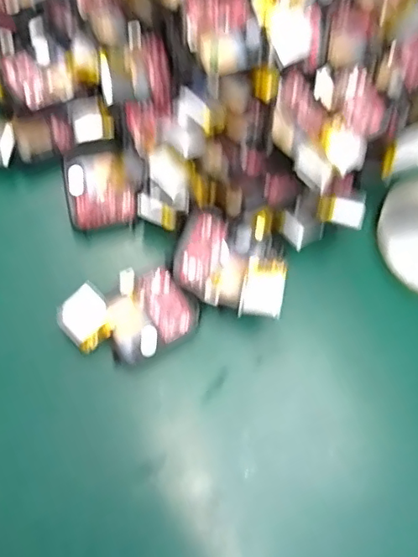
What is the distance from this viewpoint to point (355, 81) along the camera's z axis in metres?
0.285

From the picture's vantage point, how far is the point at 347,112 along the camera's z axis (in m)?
0.288

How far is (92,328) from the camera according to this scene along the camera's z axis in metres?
0.261

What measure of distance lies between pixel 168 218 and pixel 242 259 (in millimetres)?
42

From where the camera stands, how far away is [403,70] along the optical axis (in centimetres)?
30.8

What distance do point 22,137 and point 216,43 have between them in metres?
0.112

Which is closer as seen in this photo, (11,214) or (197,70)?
(197,70)

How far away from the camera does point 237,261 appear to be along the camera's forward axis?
27.6 cm

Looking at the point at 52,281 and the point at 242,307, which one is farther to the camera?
the point at 52,281

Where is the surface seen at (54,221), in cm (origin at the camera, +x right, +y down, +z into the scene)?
(-8.2, -3.1, 29.9)

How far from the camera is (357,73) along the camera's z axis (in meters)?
0.284

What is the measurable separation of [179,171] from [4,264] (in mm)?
105

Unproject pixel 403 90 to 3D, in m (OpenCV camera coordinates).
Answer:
(0.108, -0.105, 0.310)

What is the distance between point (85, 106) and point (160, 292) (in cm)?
10.9

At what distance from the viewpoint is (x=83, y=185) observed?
294 mm

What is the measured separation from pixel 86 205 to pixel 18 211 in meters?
0.039

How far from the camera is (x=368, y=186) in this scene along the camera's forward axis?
306 mm

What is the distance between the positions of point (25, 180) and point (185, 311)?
116 mm

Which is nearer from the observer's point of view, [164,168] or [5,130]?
[164,168]

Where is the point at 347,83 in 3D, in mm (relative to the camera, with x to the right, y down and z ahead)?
(71, -100, 286)

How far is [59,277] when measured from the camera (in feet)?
0.949
